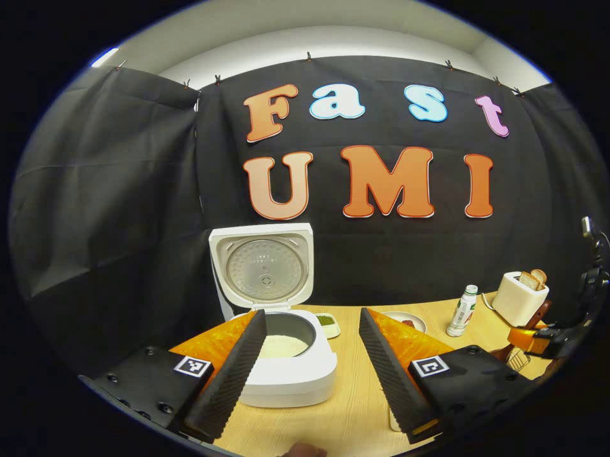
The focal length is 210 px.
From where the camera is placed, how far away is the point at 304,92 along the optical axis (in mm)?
719

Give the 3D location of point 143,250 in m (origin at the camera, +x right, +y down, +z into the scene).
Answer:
(-0.637, 0.091, 0.613)

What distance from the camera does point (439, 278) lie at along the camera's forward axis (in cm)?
68.9

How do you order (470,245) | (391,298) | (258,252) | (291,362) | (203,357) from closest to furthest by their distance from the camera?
1. (203,357)
2. (291,362)
3. (258,252)
4. (470,245)
5. (391,298)

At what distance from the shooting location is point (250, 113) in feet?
2.680

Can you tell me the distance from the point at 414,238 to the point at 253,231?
23.49 inches

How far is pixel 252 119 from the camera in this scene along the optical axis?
0.820 meters

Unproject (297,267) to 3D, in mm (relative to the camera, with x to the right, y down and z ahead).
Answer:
(-20, 108, 486)

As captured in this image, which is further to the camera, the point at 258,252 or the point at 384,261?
the point at 384,261

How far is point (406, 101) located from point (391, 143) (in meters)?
0.248

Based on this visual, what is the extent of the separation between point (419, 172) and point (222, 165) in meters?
0.894

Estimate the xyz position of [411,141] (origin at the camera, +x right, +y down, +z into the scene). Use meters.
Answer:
(0.396, -0.375, 0.625)

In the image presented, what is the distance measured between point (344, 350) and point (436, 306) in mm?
419

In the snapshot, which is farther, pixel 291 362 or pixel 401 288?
pixel 401 288

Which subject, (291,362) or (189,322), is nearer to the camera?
(291,362)

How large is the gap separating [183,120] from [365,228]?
1.099 m

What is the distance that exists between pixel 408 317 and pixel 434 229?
38.2 centimetres

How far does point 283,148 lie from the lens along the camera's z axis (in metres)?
0.804

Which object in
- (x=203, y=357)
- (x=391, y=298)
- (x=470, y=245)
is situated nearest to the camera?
(x=203, y=357)

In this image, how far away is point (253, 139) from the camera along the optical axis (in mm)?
841

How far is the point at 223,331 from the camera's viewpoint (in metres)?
0.103

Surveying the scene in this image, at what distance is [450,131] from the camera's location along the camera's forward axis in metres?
0.562

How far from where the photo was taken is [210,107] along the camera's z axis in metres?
0.860
